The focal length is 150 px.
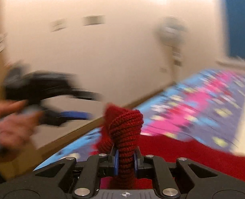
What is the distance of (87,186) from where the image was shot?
0.058 m

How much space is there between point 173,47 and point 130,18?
0.783 meters

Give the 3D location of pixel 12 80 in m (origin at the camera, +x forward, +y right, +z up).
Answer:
(0.223, -0.204, 0.041)

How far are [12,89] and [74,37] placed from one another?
117.8 cm

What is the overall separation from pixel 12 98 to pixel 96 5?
55.85 inches

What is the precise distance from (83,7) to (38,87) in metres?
1.315

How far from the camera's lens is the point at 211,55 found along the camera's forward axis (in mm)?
1767

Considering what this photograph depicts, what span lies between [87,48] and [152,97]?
3.842 feet

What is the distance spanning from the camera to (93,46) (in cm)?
138.0

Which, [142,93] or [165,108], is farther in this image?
[142,93]

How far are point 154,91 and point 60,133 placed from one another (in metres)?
1.387

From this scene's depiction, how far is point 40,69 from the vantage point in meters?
1.091

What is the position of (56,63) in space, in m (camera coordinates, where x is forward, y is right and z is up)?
(1.176, -0.568, 0.319)

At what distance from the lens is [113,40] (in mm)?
1520

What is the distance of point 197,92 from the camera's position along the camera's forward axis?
2.690ft

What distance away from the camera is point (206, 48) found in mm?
1786

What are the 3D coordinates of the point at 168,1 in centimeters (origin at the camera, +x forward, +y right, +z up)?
(190.0, 69.0, 154.8)

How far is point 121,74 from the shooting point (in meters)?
1.695

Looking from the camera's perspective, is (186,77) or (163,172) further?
(186,77)

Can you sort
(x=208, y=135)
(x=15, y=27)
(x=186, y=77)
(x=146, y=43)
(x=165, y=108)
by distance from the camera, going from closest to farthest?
(x=208, y=135) → (x=165, y=108) → (x=15, y=27) → (x=146, y=43) → (x=186, y=77)

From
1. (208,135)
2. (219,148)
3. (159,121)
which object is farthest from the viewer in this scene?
(159,121)

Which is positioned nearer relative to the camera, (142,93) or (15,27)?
(15,27)

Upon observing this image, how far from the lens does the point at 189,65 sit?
2.039m
